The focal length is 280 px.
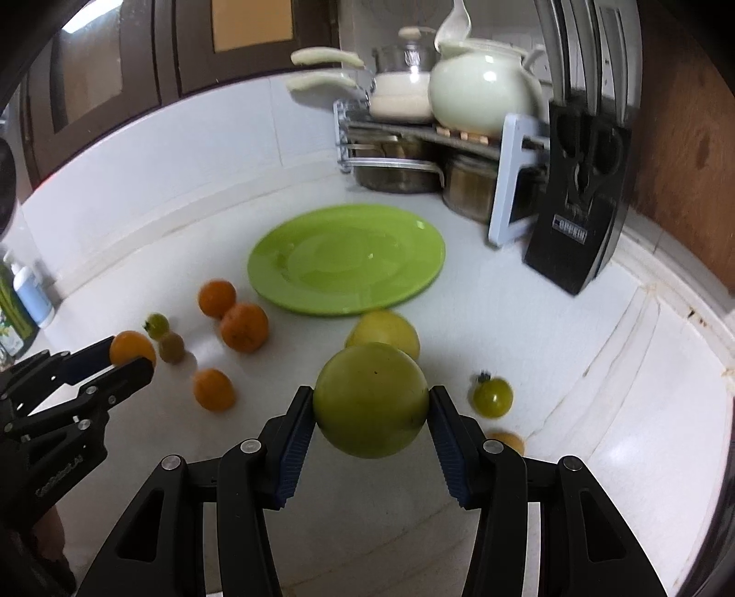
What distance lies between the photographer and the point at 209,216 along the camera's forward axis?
0.461 m

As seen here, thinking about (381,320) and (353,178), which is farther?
(353,178)

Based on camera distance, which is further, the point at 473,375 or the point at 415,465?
the point at 473,375

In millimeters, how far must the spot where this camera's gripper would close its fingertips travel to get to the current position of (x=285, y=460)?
63

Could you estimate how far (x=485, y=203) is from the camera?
351 millimetres

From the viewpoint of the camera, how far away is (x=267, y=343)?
0.764 feet

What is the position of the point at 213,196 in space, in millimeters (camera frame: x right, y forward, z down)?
(-302, 447, -226)

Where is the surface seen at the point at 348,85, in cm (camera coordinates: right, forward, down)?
(-4.0, 37.6, -40.4)

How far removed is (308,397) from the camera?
0.108 meters

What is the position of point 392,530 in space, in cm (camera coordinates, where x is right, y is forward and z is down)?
(1.2, 12.8, 12.3)

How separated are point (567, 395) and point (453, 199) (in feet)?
1.033

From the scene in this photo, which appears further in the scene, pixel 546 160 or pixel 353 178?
pixel 353 178

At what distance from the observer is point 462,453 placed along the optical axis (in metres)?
0.071

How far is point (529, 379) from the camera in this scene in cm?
19.4

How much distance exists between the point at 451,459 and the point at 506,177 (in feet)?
0.908

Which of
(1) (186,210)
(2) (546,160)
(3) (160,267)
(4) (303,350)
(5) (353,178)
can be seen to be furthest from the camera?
(5) (353,178)

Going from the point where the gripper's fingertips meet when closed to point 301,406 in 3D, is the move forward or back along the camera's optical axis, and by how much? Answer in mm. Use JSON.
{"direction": "back", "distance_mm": 30}

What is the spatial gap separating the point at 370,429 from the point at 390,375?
0.067ft

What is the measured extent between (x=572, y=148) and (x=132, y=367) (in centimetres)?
37.2

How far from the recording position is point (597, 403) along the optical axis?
169 millimetres

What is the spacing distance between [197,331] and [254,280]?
80 millimetres

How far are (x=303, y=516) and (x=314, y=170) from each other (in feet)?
1.902

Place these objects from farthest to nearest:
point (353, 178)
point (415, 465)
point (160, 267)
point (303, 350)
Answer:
point (353, 178)
point (160, 267)
point (303, 350)
point (415, 465)

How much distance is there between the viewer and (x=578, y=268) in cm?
24.0

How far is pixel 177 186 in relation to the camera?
0.403 metres

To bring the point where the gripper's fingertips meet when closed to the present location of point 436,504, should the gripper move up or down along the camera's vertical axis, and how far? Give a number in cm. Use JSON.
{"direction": "down", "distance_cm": 7.6}

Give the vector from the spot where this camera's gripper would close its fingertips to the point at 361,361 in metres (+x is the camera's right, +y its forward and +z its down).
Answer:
(-0.005, -0.027, -0.020)
